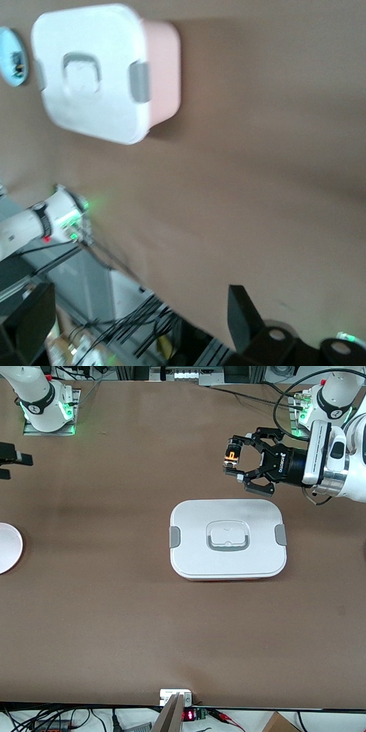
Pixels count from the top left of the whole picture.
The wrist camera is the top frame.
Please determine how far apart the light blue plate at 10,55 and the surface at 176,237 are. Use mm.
~834 millimetres
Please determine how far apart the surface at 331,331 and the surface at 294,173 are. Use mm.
~353 millimetres
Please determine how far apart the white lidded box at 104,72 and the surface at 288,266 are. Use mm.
~539 millimetres
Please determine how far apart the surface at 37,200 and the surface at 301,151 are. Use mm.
~1162 millimetres
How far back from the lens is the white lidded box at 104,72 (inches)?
~21 inches
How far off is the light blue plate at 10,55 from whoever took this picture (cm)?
~97 centimetres
